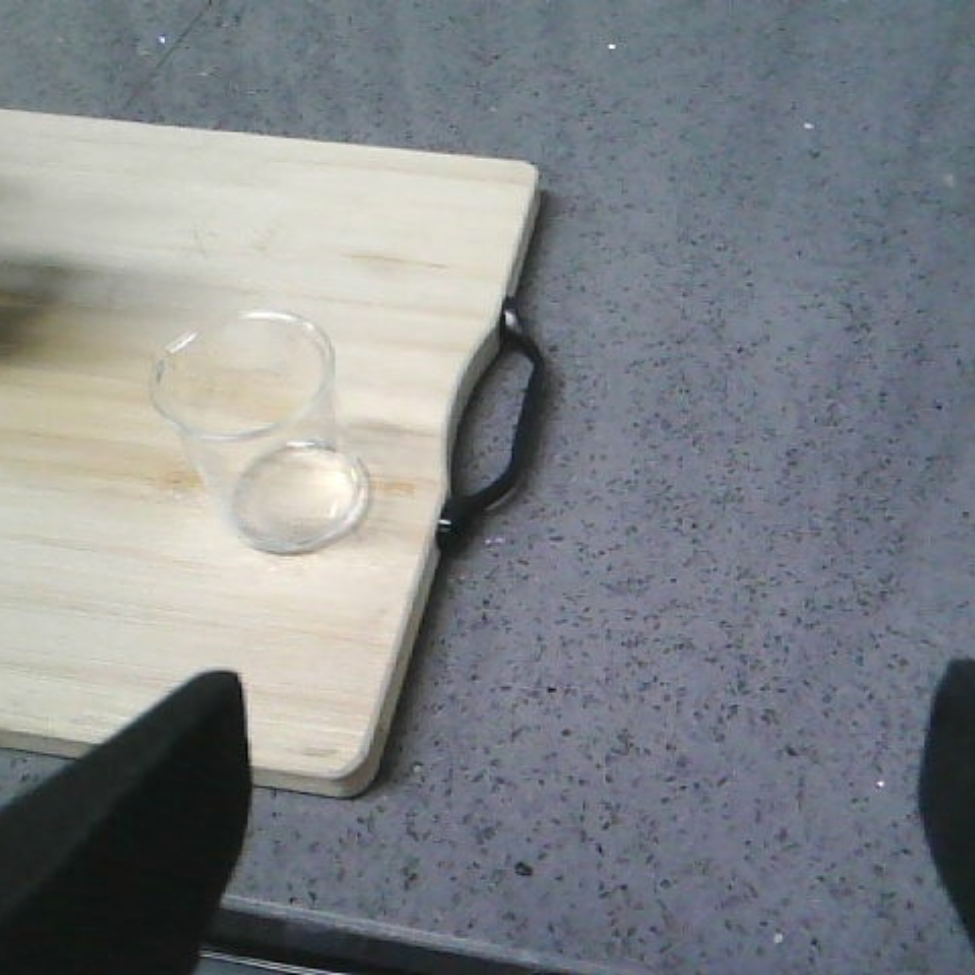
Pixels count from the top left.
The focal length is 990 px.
The side of the gripper that the black handle seen at [529, 417] is on is the left.
Along where the gripper points, the separation between its tips and the black handle seen at [529, 417] is 9.3 inches.
